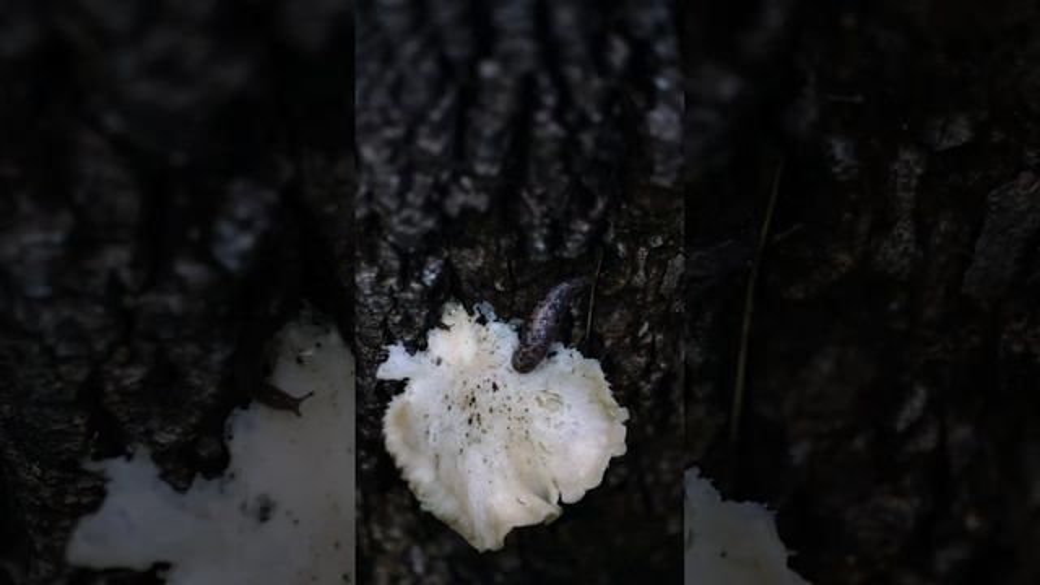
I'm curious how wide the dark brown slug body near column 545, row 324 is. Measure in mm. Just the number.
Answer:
12
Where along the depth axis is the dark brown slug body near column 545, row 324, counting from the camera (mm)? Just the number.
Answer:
611
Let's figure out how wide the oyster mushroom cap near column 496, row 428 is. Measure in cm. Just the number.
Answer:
9.8
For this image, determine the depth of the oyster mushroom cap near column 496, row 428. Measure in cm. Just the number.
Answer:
61.8
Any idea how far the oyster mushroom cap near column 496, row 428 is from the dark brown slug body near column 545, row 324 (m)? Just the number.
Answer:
0.047
